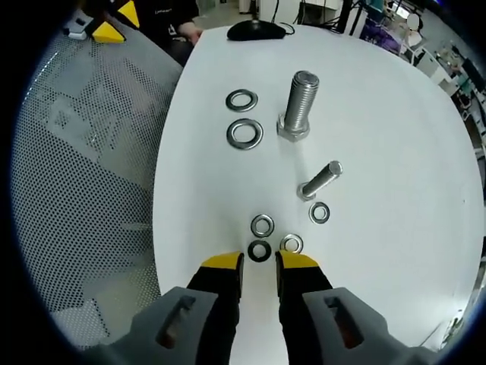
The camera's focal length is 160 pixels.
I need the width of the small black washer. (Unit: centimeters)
about 1.9 cm
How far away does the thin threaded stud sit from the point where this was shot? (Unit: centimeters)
about 9.4 cm
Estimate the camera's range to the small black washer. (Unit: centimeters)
about 12.3 cm
